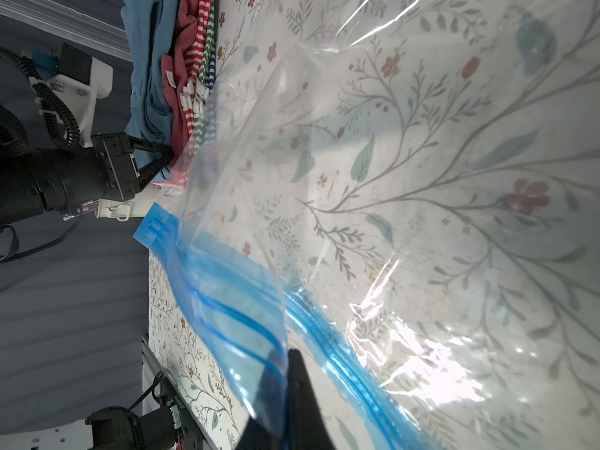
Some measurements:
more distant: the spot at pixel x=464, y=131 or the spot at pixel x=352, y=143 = the spot at pixel x=352, y=143
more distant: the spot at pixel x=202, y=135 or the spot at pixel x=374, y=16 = the spot at pixel x=202, y=135
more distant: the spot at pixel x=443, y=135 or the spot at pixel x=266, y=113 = the spot at pixel x=266, y=113
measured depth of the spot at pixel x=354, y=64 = 185 mm
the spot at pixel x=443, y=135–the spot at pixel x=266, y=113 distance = 177 mm
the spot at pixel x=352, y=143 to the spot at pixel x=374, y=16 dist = 79 mm
